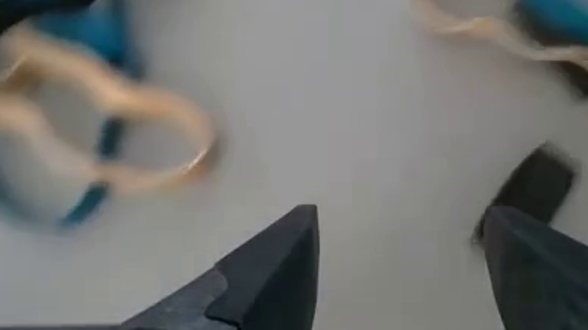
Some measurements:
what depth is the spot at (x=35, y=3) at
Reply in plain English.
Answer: About 23.5 cm.
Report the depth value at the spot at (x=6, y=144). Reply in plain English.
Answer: Around 25.2 cm.
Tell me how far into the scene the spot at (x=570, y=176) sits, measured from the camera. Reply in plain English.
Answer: 20.3 cm from the camera.
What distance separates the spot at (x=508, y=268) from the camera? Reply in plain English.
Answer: About 8.9 cm from the camera.
